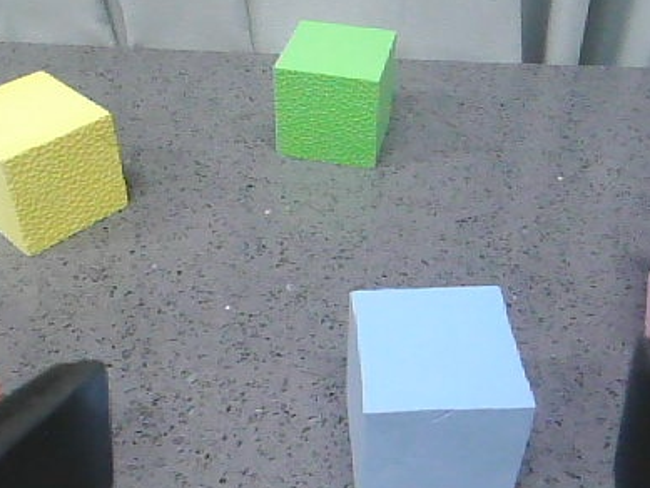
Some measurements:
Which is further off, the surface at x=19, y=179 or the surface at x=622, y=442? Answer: the surface at x=19, y=179
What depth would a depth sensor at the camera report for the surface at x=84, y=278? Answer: 0.414 meters
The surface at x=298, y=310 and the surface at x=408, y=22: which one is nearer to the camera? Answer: the surface at x=298, y=310
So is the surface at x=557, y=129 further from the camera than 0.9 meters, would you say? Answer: no
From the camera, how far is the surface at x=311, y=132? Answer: 0.479 meters
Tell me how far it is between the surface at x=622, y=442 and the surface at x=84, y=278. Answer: 0.347 meters
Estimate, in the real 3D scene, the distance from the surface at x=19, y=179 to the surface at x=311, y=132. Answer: 0.163 meters
